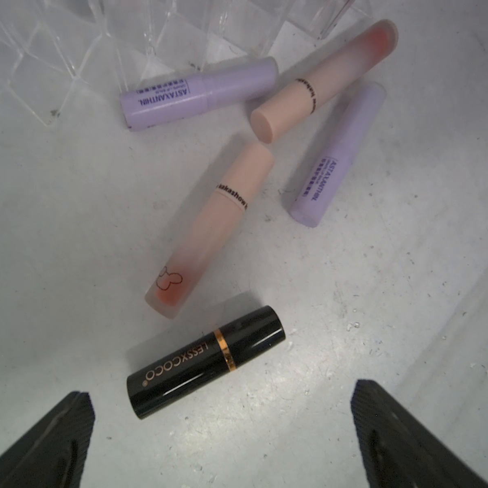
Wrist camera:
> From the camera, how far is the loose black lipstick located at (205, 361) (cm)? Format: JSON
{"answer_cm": 12.7}
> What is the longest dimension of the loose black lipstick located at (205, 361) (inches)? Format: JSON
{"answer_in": 3.0}
